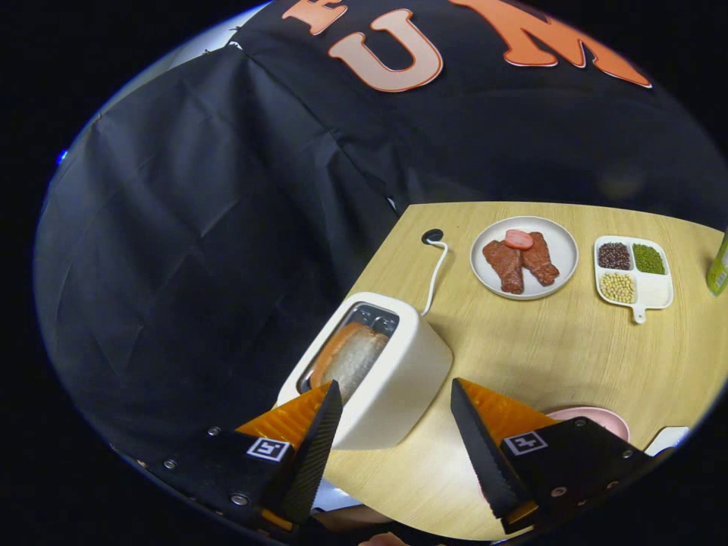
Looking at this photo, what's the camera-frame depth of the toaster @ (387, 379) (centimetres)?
That's 21.5 cm.

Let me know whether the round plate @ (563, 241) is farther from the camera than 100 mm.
Yes

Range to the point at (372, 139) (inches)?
Estimated at 31.8 in.

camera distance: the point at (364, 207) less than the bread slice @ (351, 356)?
No

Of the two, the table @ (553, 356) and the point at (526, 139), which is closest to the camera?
That would be the table @ (553, 356).

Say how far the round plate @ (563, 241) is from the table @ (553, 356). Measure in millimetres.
They're about 246 mm apart.

